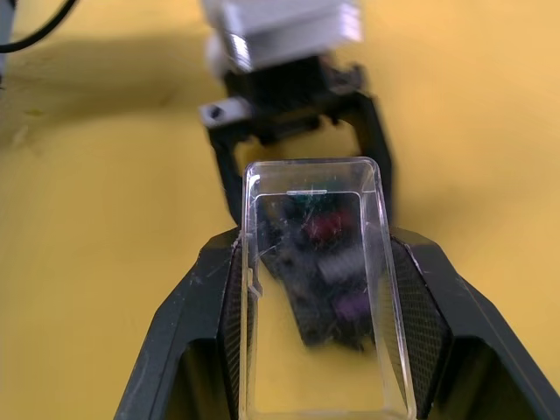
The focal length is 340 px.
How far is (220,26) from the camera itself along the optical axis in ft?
0.33

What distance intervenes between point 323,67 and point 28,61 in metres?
0.23

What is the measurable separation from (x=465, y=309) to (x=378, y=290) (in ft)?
0.09

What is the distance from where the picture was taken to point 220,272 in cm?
7.1

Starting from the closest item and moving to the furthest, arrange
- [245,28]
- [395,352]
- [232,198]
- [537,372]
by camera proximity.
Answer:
[537,372]
[395,352]
[245,28]
[232,198]

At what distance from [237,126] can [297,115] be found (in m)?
0.03

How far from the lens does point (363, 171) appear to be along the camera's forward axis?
10.3cm

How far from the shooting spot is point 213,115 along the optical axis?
0.16 m

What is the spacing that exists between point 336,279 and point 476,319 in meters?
0.04

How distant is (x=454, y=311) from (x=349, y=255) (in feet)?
0.14

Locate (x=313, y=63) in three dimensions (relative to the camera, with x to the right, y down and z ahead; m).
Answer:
(0.015, -0.063, 0.149)

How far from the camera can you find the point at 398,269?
0.08 metres

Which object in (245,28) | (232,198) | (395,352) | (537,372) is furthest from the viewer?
(232,198)

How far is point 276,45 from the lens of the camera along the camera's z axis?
0.11 meters

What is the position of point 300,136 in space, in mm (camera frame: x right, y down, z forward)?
(12, -41, 198)

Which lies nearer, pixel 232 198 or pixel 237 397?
pixel 237 397

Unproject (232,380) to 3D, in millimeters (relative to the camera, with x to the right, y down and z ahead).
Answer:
(-9, 33, 65)

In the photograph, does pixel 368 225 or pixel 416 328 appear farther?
pixel 368 225

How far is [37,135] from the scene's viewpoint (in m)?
0.22

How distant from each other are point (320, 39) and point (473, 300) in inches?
3.44

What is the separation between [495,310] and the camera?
0.06 meters

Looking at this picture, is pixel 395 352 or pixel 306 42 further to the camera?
pixel 306 42

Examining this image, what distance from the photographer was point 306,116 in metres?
0.17
